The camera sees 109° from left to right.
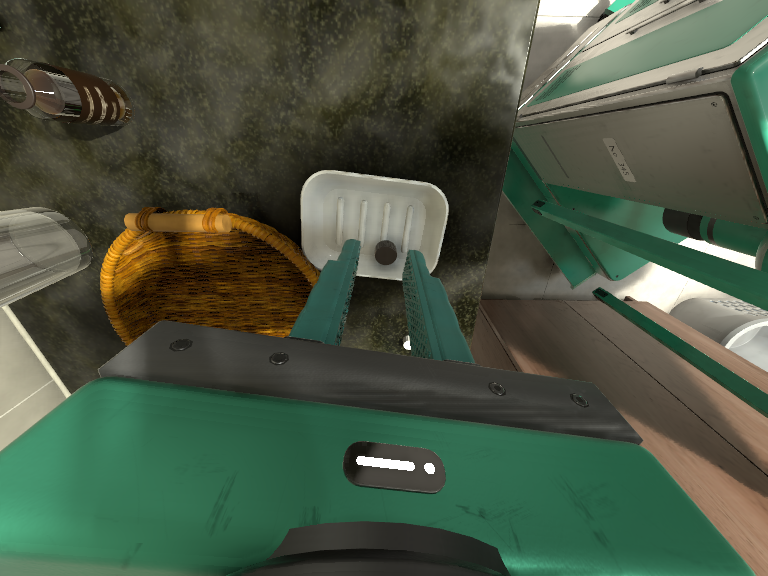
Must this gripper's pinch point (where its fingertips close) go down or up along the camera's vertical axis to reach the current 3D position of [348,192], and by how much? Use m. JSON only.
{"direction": "up", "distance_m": 0.062}

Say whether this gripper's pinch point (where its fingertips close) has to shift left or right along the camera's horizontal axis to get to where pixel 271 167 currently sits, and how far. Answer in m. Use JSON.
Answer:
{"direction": "left", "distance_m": 0.095}

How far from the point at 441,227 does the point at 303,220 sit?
11.9cm

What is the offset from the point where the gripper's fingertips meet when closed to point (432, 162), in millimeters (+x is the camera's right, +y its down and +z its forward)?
(43, -86, 29)

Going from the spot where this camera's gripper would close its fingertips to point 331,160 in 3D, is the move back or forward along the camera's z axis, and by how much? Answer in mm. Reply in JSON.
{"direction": "forward", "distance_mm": 28}

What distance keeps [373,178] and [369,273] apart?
8.4 centimetres

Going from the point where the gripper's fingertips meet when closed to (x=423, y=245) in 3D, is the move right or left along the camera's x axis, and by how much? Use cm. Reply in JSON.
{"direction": "right", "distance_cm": 3.9}

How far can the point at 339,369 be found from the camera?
0.071 m

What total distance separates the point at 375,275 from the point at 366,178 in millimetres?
85

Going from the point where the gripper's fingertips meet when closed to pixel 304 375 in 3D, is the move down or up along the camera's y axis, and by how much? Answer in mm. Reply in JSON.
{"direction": "down", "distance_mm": 42}

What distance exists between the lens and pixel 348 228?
0.256 m

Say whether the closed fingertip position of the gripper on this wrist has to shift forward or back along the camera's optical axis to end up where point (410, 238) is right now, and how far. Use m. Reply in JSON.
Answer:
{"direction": "forward", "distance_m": 0.053}

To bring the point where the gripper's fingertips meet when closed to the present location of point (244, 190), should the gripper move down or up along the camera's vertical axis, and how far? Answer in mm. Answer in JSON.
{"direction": "up", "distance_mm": 66}

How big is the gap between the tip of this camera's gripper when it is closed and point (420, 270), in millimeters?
47

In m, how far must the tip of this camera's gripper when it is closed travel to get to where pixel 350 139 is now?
0.107

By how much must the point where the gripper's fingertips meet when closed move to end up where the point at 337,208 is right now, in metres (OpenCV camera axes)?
(-0.040, -0.049, 0.038)

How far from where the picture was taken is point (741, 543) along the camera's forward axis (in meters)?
0.435

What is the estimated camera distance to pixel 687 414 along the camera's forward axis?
2.123 ft

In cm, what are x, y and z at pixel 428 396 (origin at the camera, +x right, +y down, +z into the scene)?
(1.1, 2.7, 6.8)

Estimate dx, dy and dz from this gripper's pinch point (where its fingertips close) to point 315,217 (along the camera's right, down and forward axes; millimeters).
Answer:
(-60, -42, 40)
